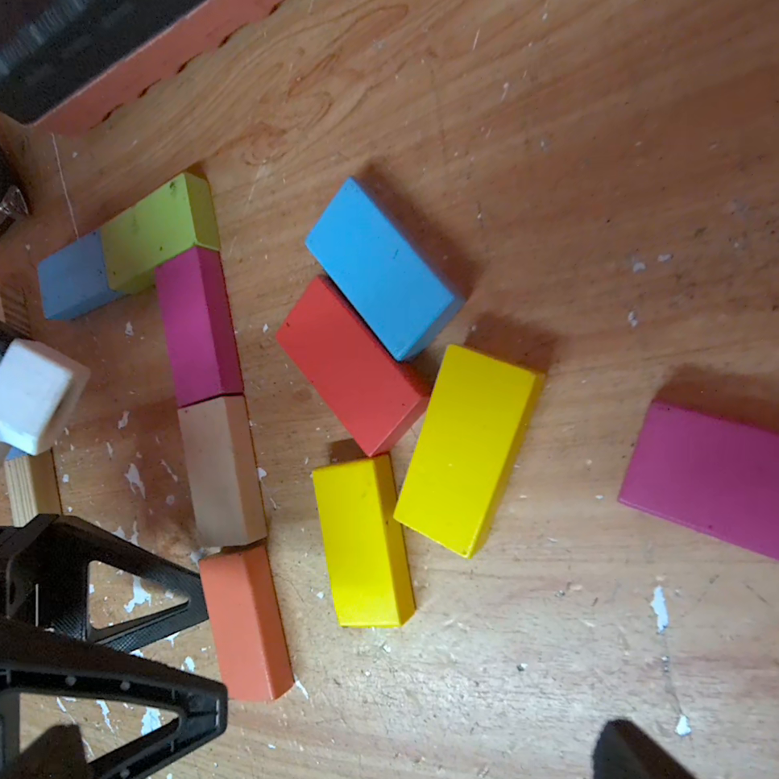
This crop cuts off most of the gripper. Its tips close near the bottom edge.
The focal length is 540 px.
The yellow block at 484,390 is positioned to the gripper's right.
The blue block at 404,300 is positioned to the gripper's right.
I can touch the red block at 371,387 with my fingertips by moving 1 cm to the right, 2 cm up and 12 cm forward.
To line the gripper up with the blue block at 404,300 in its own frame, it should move 2 cm to the right and 5 cm up.
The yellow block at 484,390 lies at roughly 17 cm from the camera.
